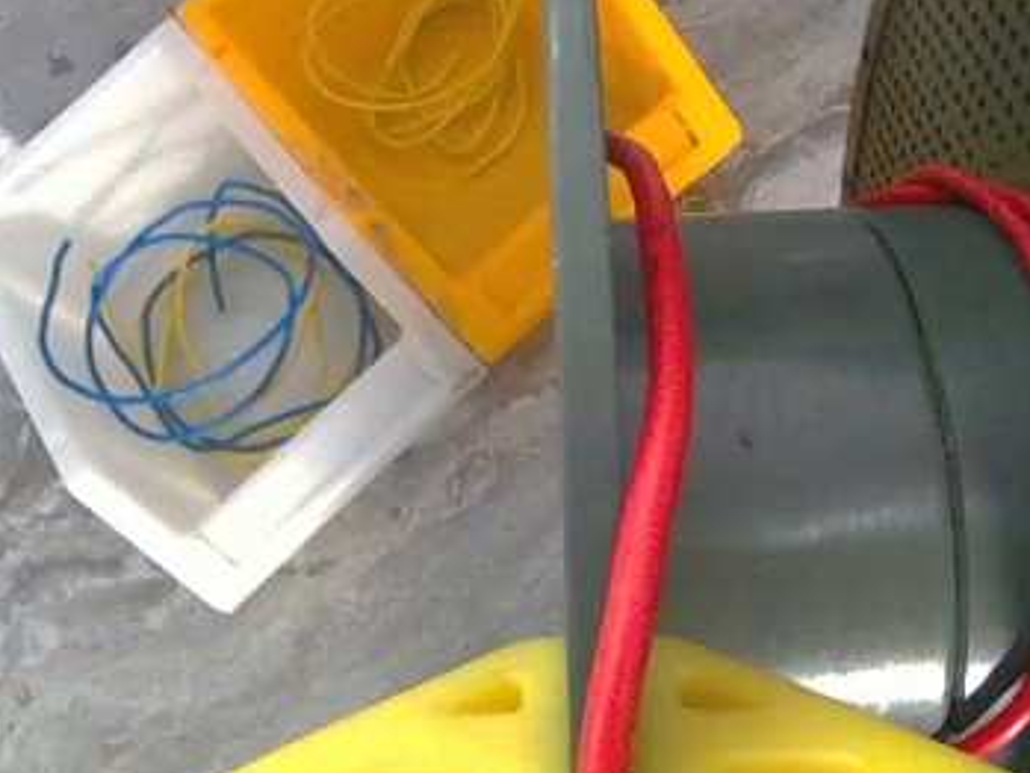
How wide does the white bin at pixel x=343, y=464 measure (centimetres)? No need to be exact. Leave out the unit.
12

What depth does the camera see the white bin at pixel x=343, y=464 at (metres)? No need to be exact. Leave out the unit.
0.39

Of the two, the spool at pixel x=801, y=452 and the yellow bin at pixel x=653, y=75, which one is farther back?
yellow bin

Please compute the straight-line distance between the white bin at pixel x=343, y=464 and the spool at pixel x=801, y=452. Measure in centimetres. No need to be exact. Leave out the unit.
29

